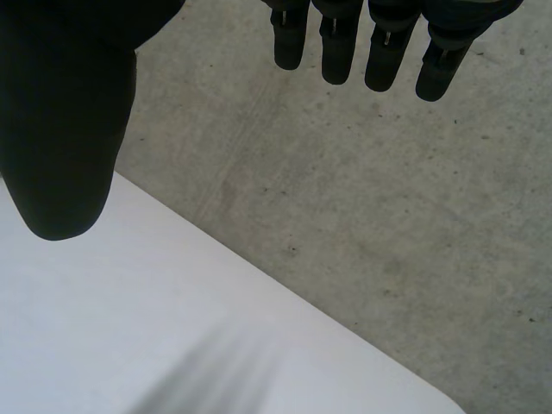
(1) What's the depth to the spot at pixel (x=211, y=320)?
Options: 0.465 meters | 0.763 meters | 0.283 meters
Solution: 0.465 meters
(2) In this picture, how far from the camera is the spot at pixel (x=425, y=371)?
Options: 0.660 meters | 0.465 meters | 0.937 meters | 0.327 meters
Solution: 0.660 meters
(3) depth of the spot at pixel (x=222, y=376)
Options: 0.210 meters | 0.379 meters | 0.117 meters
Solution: 0.379 meters
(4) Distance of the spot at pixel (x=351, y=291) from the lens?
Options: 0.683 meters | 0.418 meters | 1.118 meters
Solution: 0.683 meters
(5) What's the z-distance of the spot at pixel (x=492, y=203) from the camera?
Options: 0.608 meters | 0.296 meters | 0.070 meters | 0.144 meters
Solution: 0.608 meters
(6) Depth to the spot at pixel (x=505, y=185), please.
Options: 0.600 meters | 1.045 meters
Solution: 0.600 meters
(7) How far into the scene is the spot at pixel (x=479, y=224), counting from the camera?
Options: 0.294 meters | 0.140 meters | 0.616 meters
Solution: 0.616 meters
